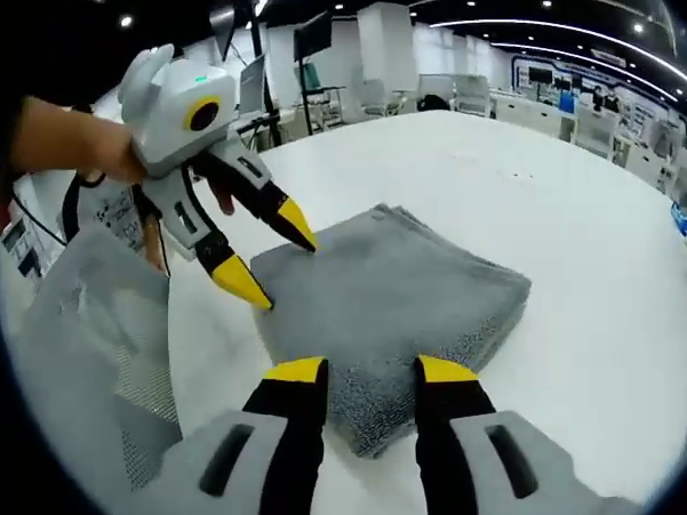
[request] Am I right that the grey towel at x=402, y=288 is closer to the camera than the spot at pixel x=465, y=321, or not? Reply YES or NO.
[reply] NO
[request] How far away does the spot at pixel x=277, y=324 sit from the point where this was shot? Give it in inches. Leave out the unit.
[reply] 6.5
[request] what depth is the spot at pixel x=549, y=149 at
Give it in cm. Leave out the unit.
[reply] 47.4
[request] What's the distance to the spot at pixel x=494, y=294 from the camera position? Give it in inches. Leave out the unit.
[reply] 5.5
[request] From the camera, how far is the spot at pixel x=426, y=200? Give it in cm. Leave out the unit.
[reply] 32.9
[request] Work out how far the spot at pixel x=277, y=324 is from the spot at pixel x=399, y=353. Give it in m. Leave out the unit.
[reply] 0.088
